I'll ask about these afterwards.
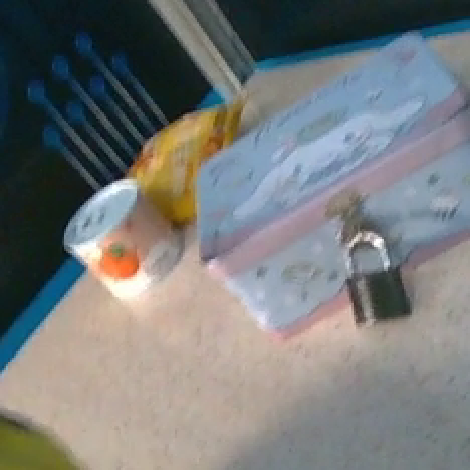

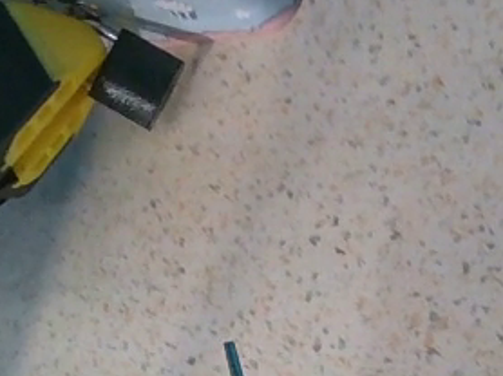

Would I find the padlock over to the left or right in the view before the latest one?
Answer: Right
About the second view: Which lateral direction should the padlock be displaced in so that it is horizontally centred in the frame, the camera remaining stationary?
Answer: Right
